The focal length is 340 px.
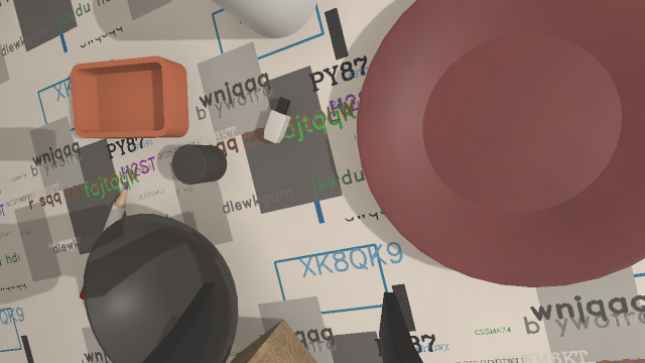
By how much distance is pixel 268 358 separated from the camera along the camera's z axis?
0.250 metres

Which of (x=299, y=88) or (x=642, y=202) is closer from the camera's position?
(x=642, y=202)

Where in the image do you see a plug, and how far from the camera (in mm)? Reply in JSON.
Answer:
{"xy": [277, 122], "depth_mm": 267}

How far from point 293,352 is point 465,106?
0.230m

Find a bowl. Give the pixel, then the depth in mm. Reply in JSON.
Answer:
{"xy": [153, 285], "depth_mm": 325}

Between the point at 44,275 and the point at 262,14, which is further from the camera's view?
the point at 44,275

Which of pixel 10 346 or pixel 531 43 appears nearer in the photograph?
pixel 531 43

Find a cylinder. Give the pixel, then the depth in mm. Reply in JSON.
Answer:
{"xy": [199, 163], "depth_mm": 268}

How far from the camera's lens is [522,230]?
22.7cm

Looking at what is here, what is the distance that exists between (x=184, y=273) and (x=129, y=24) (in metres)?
0.236

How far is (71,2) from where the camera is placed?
12.97 inches

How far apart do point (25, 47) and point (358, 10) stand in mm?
349

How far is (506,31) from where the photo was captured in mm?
223

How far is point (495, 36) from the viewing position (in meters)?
0.225

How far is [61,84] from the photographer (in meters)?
0.342

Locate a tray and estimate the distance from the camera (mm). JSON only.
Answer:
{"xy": [130, 99], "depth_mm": 316}

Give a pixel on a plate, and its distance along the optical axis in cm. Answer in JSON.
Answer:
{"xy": [511, 136], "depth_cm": 22.8}

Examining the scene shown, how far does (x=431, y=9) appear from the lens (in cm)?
22.1

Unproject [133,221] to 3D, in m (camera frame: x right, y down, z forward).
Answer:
(-0.156, 0.033, 0.279)

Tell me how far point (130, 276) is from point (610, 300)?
382 mm

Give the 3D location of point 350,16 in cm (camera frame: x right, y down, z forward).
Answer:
(2.1, -12.4, 25.5)

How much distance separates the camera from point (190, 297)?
31.5cm
